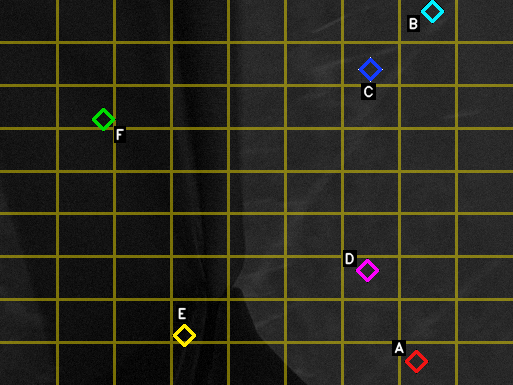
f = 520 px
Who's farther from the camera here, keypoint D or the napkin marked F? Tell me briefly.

That's keypoint D.

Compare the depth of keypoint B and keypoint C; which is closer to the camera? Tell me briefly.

Keypoint C, it seems.

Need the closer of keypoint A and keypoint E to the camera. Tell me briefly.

I'd say keypoint E.

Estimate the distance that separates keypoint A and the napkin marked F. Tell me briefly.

Roughly 32.4 centimeters.

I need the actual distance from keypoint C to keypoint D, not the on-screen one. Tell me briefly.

approx 12.4 centimeters

